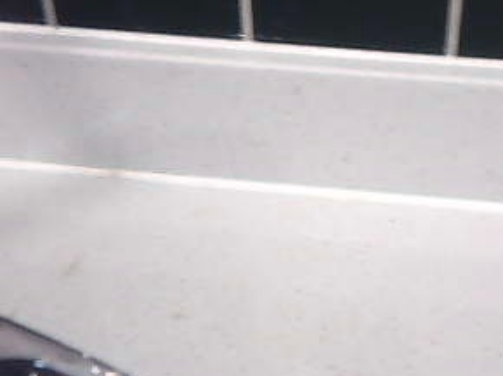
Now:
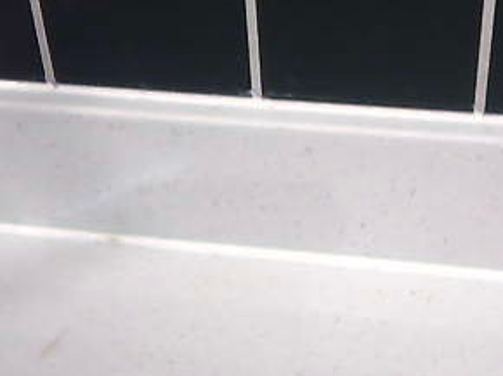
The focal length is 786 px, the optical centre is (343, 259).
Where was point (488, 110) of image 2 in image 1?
[459, 53]
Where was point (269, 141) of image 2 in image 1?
[262, 81]
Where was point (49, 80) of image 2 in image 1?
[51, 23]
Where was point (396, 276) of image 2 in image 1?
[376, 205]
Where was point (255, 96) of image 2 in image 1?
[247, 39]
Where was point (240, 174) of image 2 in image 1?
[234, 112]
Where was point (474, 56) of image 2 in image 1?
[448, 4]
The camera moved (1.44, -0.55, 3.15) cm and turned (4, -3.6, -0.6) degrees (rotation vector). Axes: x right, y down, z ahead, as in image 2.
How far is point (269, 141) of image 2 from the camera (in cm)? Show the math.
In image 1: (262, 81)
Lens distortion: small
With the camera's turn undone = (262, 81) rotated by (-4, 3.6, 0.6) degrees = (314, 138)
Parallax in x = 314 - 269 = 45 px
Pixels from centre = 314 - 343 = -29 px
Depth = (focal length * move right - pixels from centre * move ahead) / parallax = (786 * 1.44 - (-29) * 3.15) / 45 = (1131.84 - (-91.35)) / 45 = 1223.19 / 45 = 27.2 cm
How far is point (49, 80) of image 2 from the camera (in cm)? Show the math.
In image 1: (51, 23)
Lens distortion: small
With the camera's turn undone = (51, 23) rotated by (-4, 3.6, 0.6) degrees = (113, 83)
Parallax in x = 113 - 49 = 64 px
Pixels from centre = 113 - 343 = -230 px
Depth = (focal length * move right - pixels from centre * move ahead) / parallax = (786 * 1.44 - (-230) * 3.15) / 64 = (1131.84 - (-724.5)) / 64 = 1856.34 / 64 = 29.0 cm
